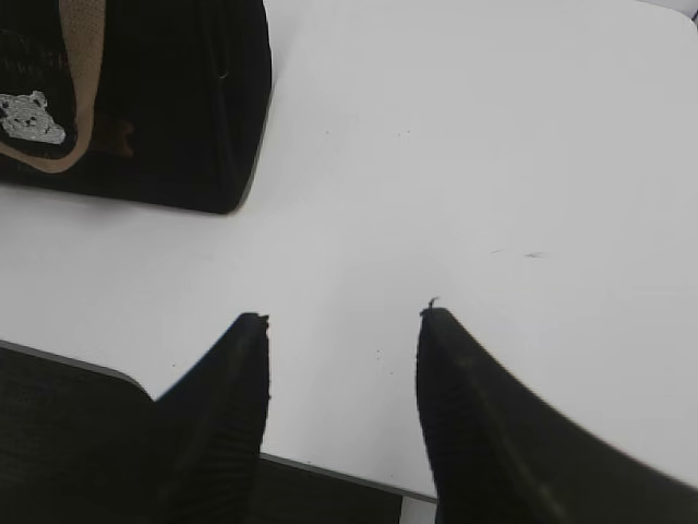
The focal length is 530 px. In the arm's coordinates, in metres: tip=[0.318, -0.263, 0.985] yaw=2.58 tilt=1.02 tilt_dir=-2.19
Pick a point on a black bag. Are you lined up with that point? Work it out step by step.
Black bag: pixel (164, 109)
Going straight down, the gripper lands at: (304, 505)
Gap right in the picture ~ -0.097 m
Gap up in the picture ~ 0.210 m
Picture right, in the arm's axes = (cos(yaw), sin(yaw)) = (cos(2.58), sin(2.58)) = (-0.846, 0.533)
Picture up, in the arm's axes = (-sin(yaw), cos(yaw)) = (-0.533, -0.846)
Move = gap right * picture right + gap up * picture up = -0.097 * (-0.846, 0.533) + 0.210 * (-0.533, -0.846) = (-0.030, -0.229) m
Target = tip + move = (0.318, -0.263) + (-0.030, -0.229) = (0.288, -0.492) m
Length of the move = sqrt((-0.030)**2 + (-0.229)**2) = 0.231 m
Lined up (within 0.02 m)? 0.231 >= 0.02, so no
